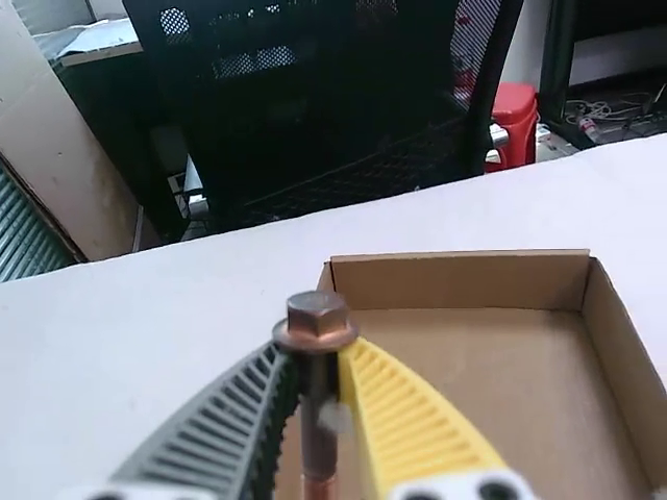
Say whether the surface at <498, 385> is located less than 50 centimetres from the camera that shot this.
yes

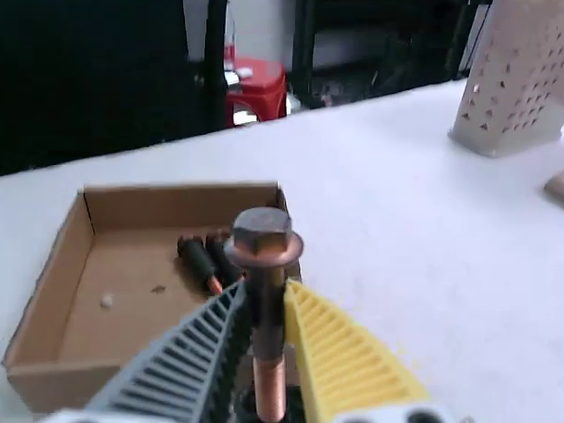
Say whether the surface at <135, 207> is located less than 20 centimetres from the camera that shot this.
no

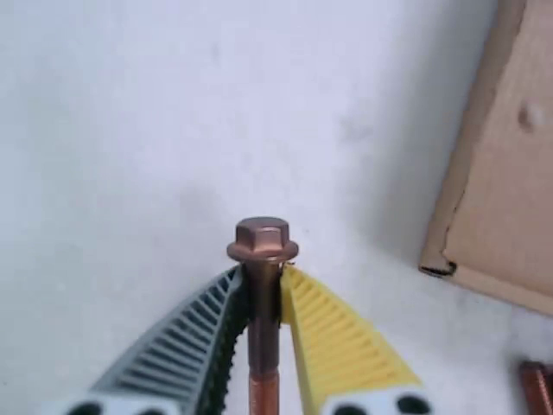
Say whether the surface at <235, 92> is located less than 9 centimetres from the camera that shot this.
no

